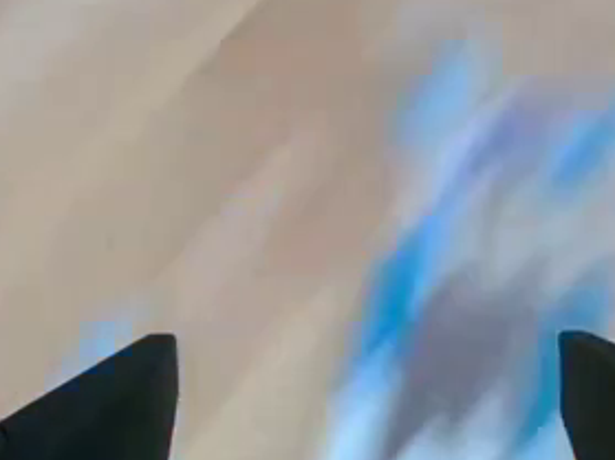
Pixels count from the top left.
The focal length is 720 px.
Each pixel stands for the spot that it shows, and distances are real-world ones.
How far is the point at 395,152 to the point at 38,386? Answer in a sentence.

The estimated distance from the point at 38,386 to the point at 395,152 is 15.0 cm.

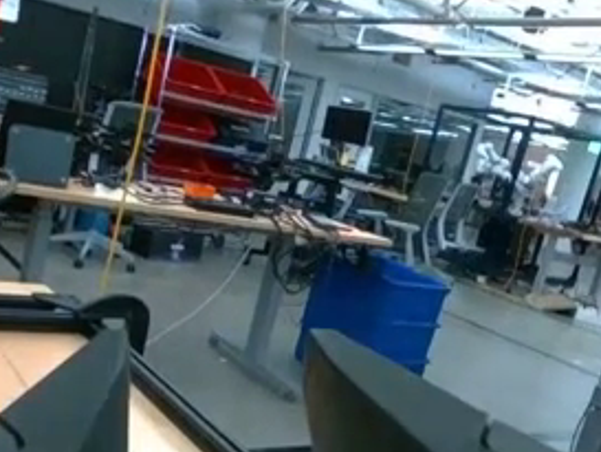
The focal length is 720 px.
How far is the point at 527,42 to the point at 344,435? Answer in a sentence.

The estimated distance from the point at 344,435 to the point at 527,42 is 674.7 cm.

